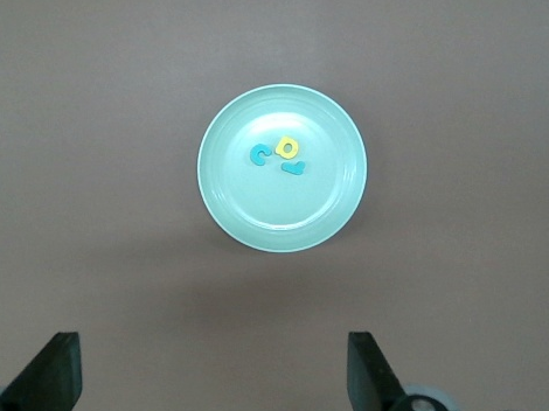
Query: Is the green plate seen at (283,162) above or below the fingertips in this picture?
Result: Above
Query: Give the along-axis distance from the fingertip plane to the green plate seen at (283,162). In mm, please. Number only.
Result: 390
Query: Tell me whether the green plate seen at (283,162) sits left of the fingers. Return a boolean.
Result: False
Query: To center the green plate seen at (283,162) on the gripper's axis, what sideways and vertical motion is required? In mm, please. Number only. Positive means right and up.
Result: (57, 38)
